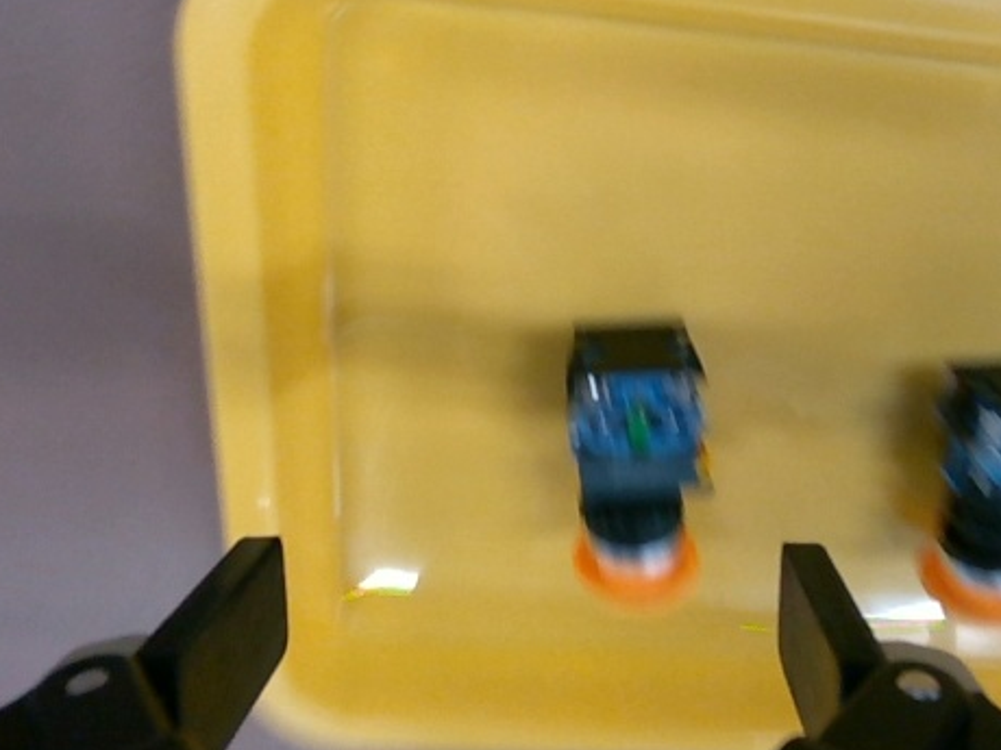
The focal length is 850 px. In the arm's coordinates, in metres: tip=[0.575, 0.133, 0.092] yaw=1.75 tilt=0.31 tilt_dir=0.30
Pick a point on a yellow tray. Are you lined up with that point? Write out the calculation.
Yellow tray: pixel (477, 129)
Spot straight below the gripper: (544, 337)
Offset right in the picture ≈ -0.015 m
Offset up in the picture ≈ 0.064 m
Picture right, in the arm's axes = (cos(yaw), sin(yaw)) = (cos(1.75), sin(1.75)) = (-0.178, 0.984)
Picture up, in the arm's axes = (-sin(yaw), cos(yaw)) = (-0.984, -0.178)
Move = offset right × picture right + offset up × picture up = -0.015 × (-0.178, 0.984) + 0.064 × (-0.984, -0.178) = (-0.060, -0.026) m
Target = tip + move = (0.575, 0.133) + (-0.060, -0.026) = (0.515, 0.107) m
Length of the move = √((-0.060)² + (-0.026)²) = 0.065 m
Lined up (within 0.02 m)? 0.065 ≥ 0.02, so no
